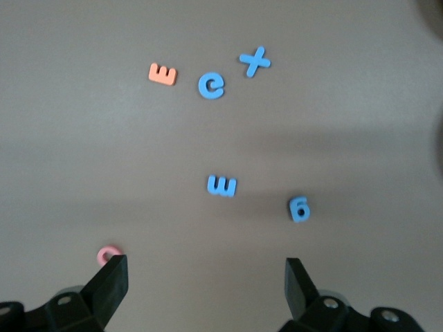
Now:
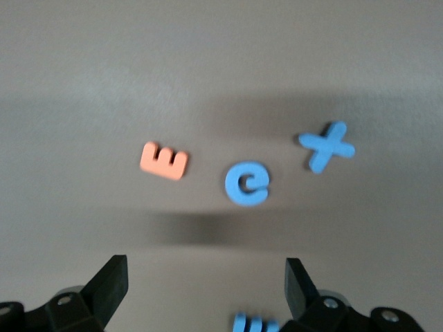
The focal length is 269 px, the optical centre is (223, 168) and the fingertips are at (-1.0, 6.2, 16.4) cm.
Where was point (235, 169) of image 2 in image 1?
[204, 77]
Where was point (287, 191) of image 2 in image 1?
[235, 90]
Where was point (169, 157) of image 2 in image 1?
[165, 71]
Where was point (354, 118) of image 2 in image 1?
[268, 43]
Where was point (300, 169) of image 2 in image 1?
[241, 76]
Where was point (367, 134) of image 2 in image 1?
[277, 53]
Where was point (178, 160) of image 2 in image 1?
[171, 73]
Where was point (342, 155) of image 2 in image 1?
[263, 66]
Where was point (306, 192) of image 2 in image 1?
[246, 90]
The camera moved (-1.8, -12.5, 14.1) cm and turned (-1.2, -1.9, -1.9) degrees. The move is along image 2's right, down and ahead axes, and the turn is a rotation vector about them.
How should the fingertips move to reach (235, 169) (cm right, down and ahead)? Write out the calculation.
In image 1: (204, 77)
Lens distortion: small
With the camera's turn undone = (204, 77) rotated by (1.2, 1.9, 1.9) degrees = (216, 70)
Parallax in y = 70 − 169 = -99 px
Pixels from centre = 70 − 168 = -98 px
Depth = (focal length × move down − pixels from centre × move ahead) / parallax = (269 × (-12.5) − (-98) × 14.1) / (-99) = (-3362.5 − (-1381.8)) / (-99) = -1980.7 / (-99) = 20.0 cm
Right of the camera = (x − centre x) × depth / focal length = (235 − 223) × 20.0 / 269 = 0.9 cm
Down from the camera = (y − centre y) × depth / focal length = (169 − 168) × 20.0 / 269 = 0.1 cm
From the fingertips = (right, down, depth) − fingertips = (0.9, 0.1, 20.0) − (-1.0, 6.2, 16.4) = (1.9, -6.1, 3.6) cm
If I closed now, would that point be between the fingertips? no
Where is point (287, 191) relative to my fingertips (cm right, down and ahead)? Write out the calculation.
In image 1: (235, 90)
Lens distortion: small
With the camera's turn undone = (235, 90) rotated by (1.2, 1.9, 1.9) degrees = (247, 84)
Parallax in y = 84 − 191 = -107 px
Pixels from centre = 84 − 168 = -84 px
Depth = (focal length × move down − pixels from centre × move ahead) / parallax = (269 × (-12.5) − (-84) × 14.1) / (-107) = (-3362.5 − (-1184.4)) / (-107) = -2178.1 / (-107) = 20.4 cm
Right of the camera = (x − centre x) × depth / focal length = (287 − 223) × 20.4 / 269 = 4.9 cm
Down from the camera = (y − centre y) × depth / focal length = (191 − 168) × 20.4 / 269 = 1.7 cm
From the fingertips = (right, down, depth) − fingertips = (4.9, 1.7, 20.4) − (-1.0, 6.2, 16.4) = (5.9, -4.5, 4.0) cm
If I closed now, would that point be between the fingertips? no
